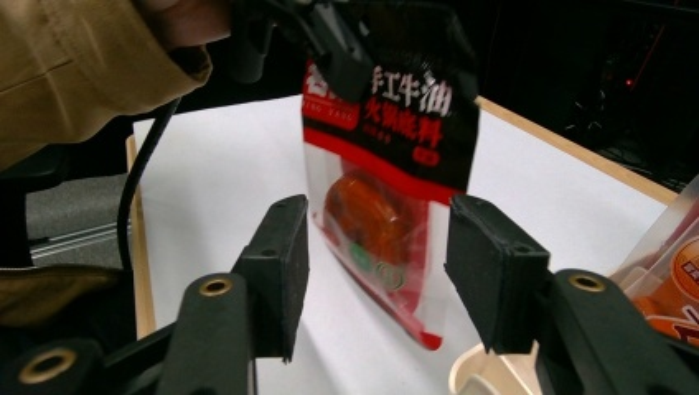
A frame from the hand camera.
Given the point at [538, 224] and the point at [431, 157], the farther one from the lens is the point at [538, 224].
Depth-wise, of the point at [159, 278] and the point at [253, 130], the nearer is the point at [159, 278].
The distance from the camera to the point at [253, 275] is 6.9 centimetres.
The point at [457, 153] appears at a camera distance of 13.0 centimetres.
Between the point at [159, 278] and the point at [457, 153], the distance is 27.1 centimetres.
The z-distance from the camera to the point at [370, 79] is 15.1 centimetres.
